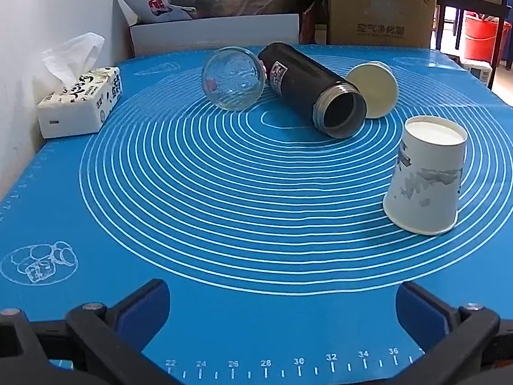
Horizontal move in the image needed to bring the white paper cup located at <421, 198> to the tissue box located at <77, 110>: left.
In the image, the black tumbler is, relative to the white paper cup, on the left.
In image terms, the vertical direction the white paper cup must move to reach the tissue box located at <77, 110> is up.
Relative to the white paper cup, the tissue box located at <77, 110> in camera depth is farther.
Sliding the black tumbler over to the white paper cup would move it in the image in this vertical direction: down.
